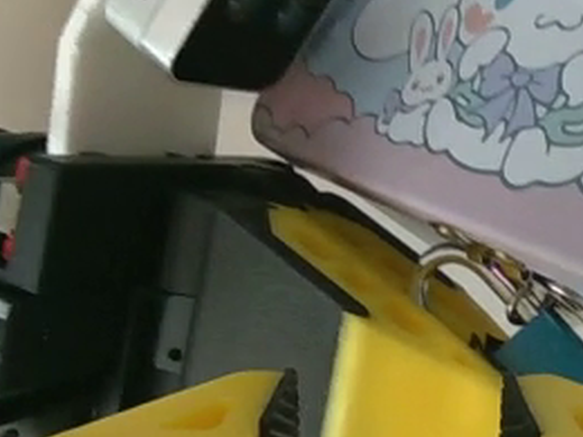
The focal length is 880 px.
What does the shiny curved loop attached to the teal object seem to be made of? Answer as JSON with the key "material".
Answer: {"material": "metal"}
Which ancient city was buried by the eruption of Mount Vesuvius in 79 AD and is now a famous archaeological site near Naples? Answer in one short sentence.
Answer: The city was Pompeii.
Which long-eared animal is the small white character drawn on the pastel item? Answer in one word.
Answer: Rabbit
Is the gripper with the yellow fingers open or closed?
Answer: The gripper is open, with a gap between its fingers.
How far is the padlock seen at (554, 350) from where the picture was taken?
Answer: 16.3 centimeters
